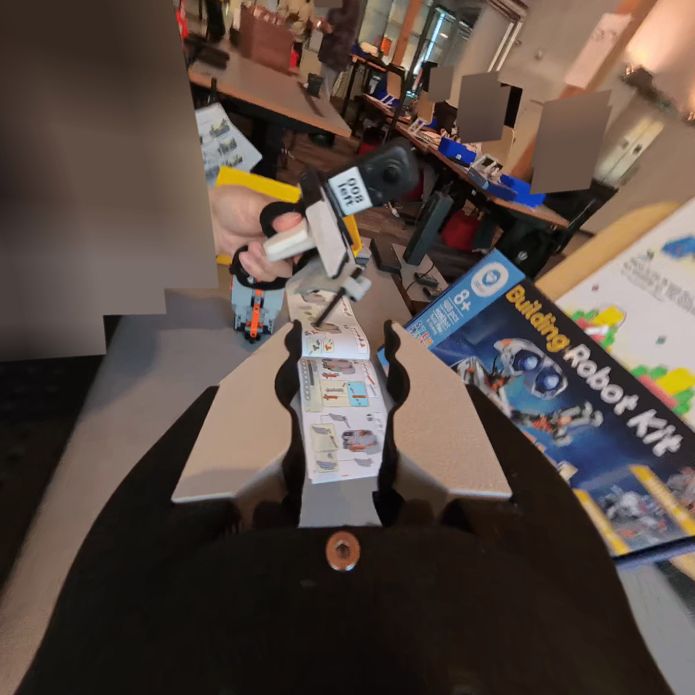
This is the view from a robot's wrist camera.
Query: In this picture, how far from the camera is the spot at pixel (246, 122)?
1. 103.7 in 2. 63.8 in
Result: 1
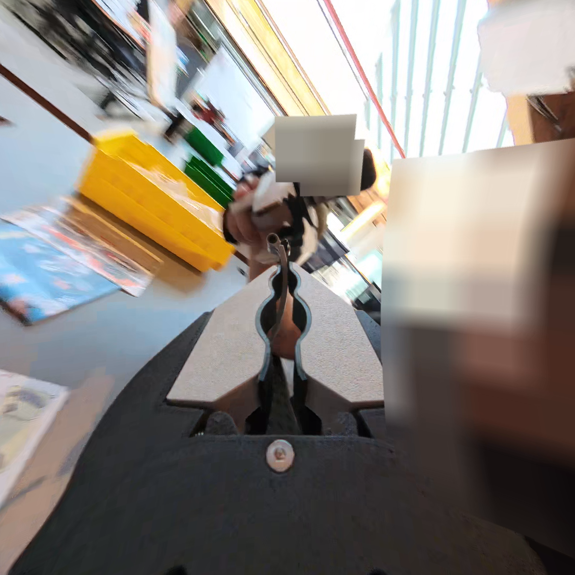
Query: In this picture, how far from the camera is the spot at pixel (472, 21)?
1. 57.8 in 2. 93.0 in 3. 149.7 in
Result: 3
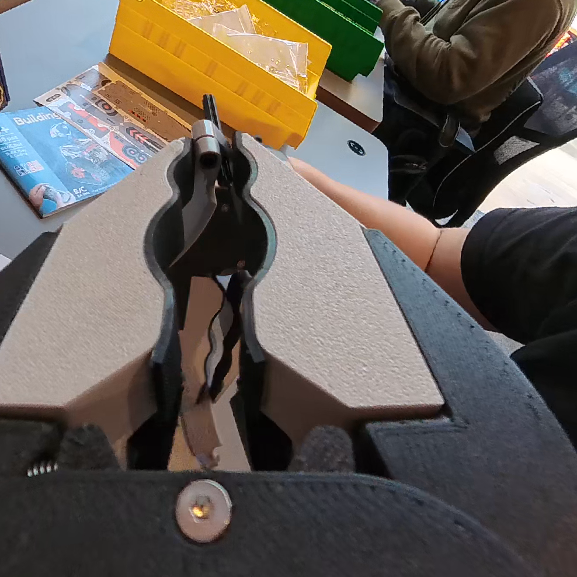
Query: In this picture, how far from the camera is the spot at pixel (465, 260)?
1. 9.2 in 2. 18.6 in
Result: 2
